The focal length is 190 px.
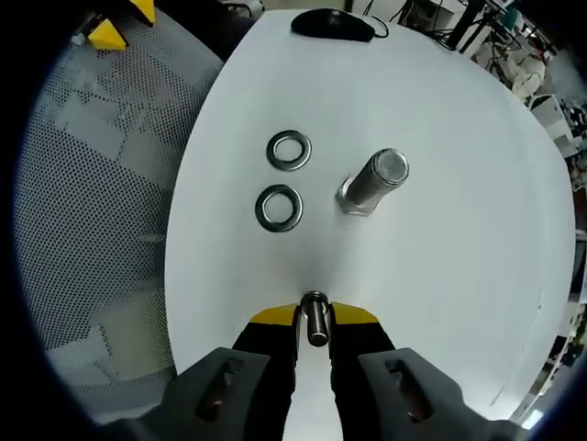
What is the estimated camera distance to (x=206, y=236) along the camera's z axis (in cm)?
14.2

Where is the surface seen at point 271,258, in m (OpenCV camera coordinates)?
(-0.025, 0.029, 0.140)

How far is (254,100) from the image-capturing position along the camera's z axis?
0.156m

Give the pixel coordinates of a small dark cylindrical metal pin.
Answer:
(315, 316)

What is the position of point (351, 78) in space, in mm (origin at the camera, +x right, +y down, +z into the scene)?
(48, -146, 158)

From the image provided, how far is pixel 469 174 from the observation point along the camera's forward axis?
146 millimetres

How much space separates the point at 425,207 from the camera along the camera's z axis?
142 mm

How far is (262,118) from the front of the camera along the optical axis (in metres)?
0.153

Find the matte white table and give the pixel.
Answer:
(440,275)

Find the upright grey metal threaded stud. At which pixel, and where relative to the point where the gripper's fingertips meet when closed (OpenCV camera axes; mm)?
(374,180), offset (20, -73, -44)

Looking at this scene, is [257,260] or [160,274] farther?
[160,274]

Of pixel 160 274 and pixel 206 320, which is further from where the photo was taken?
pixel 160 274

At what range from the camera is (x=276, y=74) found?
6.32 inches

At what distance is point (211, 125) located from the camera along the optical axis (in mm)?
155

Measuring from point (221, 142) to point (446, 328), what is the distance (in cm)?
27.6

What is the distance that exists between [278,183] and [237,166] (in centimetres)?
3.9

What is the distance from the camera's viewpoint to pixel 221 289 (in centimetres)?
13.7

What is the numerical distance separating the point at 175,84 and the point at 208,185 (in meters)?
0.137

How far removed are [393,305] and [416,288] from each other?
0.97 inches
